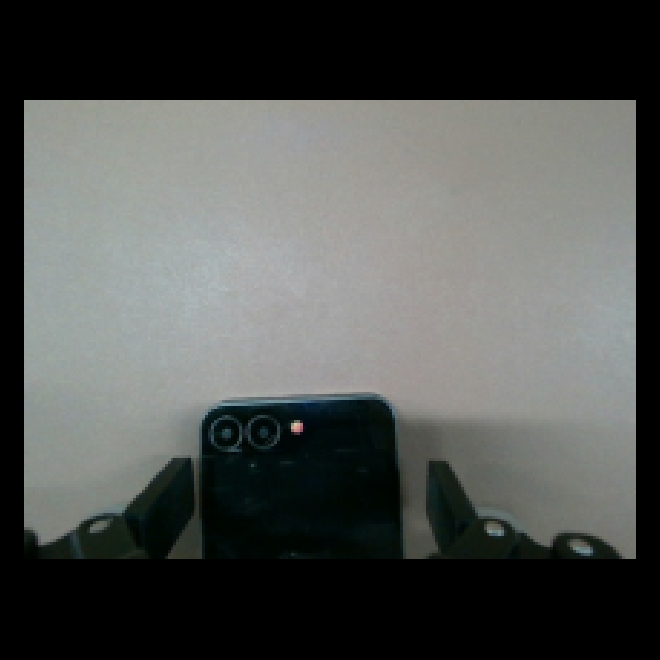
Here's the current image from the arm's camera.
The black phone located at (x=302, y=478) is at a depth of 151 mm.
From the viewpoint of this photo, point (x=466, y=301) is 167 mm away.
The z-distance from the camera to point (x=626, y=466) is 161 mm.
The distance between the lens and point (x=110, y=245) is 169 mm.
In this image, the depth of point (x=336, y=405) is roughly 154 mm.
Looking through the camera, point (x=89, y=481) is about 160 mm away.
